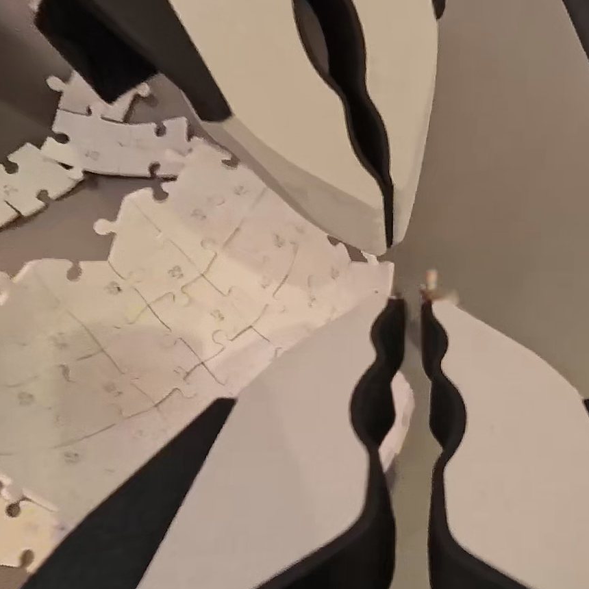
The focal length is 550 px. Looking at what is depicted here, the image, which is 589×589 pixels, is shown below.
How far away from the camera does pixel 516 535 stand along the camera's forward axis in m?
0.064

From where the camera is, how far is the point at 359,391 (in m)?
0.094

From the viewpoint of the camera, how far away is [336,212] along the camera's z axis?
0.142 m

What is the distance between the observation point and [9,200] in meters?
0.274
